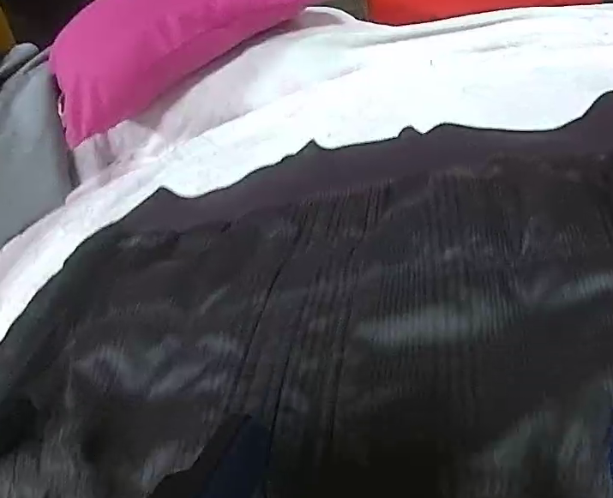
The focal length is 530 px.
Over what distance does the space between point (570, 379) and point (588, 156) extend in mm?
176

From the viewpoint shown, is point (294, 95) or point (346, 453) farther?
point (294, 95)

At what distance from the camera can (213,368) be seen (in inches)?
9.40

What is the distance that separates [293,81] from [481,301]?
50.9cm

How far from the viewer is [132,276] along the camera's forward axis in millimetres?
358

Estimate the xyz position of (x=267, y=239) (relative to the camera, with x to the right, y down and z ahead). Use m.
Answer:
(-0.024, -0.006, 0.323)

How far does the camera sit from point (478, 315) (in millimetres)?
205

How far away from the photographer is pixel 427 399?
184 mm

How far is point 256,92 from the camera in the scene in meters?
0.661

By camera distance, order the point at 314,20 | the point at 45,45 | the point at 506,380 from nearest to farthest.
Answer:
the point at 506,380 → the point at 314,20 → the point at 45,45

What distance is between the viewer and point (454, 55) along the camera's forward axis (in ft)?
1.941

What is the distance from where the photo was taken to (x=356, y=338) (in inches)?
8.57

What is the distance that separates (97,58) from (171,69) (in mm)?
99

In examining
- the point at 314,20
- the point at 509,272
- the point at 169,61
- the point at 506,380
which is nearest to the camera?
the point at 506,380

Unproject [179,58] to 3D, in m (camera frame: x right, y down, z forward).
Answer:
(-0.168, -0.235, 0.624)

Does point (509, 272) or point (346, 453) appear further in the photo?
point (509, 272)

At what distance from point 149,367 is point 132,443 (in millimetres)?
46

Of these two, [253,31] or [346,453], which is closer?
[346,453]

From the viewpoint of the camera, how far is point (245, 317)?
0.259 metres

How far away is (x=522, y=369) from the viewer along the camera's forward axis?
0.588ft

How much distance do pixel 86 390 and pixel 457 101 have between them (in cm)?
40.9

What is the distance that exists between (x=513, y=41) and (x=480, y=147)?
318 mm

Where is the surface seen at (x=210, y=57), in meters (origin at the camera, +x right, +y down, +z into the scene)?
(-0.135, -0.248, 0.656)
